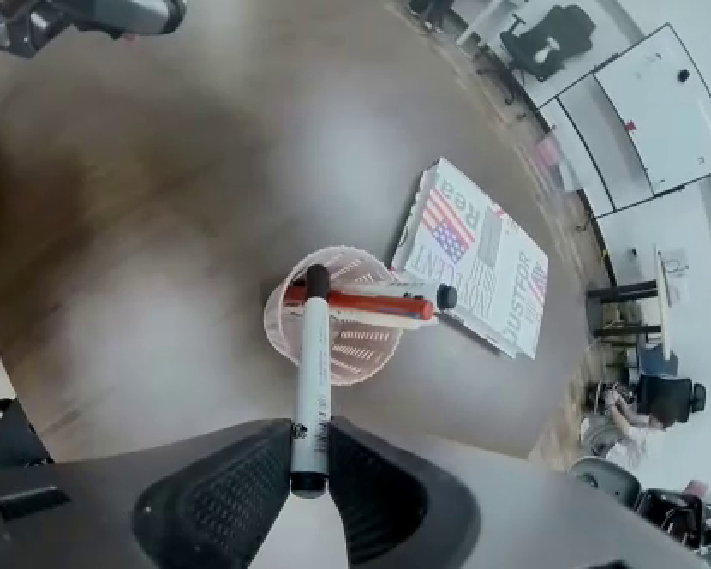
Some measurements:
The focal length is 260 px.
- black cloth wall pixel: not in view
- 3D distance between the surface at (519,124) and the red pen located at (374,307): 299.4 centimetres
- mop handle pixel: mop handle not found
